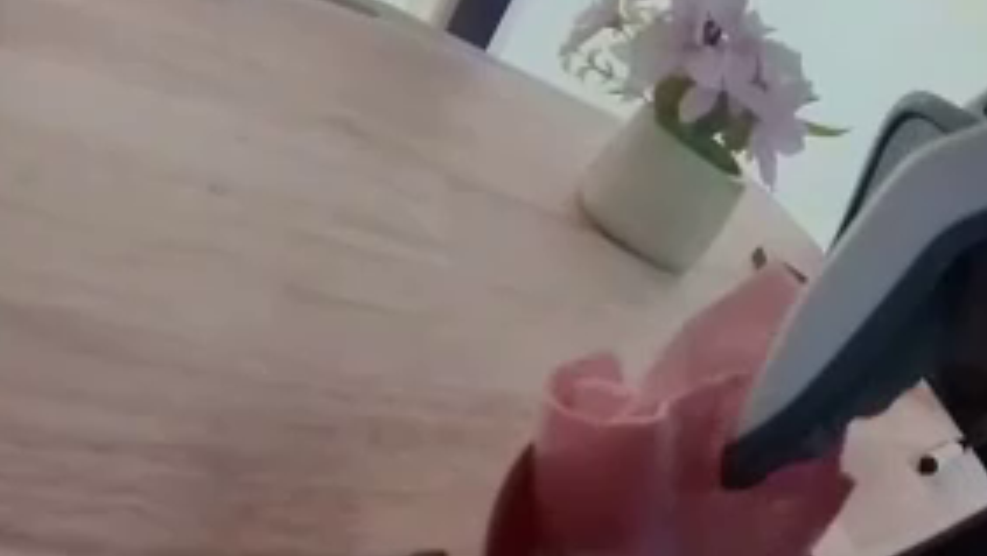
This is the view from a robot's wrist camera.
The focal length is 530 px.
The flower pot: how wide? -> 101 millimeters.
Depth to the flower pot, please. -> 323 millimeters.
